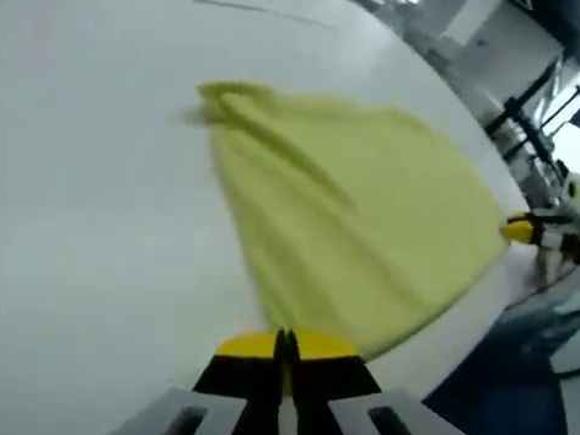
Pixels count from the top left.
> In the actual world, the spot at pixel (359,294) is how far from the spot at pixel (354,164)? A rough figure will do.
11 cm
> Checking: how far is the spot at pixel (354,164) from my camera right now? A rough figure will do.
21 cm
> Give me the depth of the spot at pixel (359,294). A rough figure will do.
15 cm
